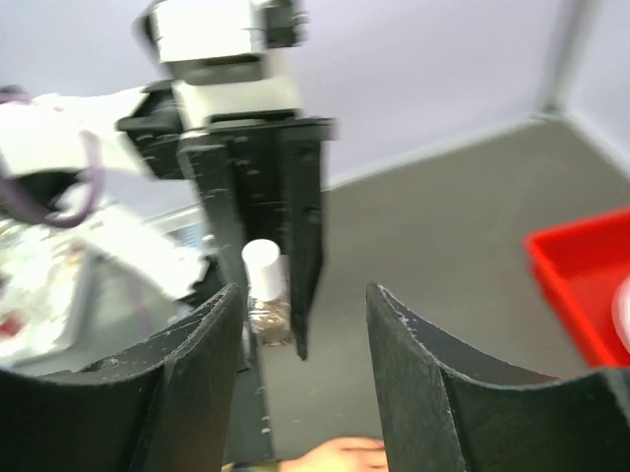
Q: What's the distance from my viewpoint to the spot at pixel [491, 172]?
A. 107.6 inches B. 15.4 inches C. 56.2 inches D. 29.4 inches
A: D
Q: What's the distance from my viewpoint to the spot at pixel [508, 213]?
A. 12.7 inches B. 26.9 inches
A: B
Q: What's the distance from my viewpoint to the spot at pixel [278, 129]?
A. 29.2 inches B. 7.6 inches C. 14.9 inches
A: B
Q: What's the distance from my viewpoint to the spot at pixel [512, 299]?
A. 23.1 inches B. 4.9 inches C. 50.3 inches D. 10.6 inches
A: A
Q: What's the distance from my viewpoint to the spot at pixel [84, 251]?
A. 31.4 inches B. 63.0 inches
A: A
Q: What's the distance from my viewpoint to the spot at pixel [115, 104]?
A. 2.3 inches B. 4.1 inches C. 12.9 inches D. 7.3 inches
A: C
